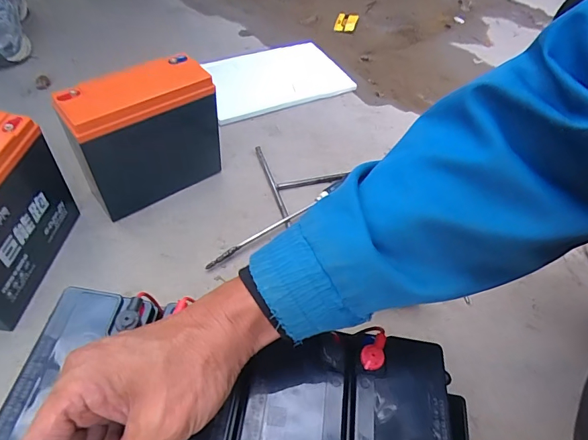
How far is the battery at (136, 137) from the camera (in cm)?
56.3
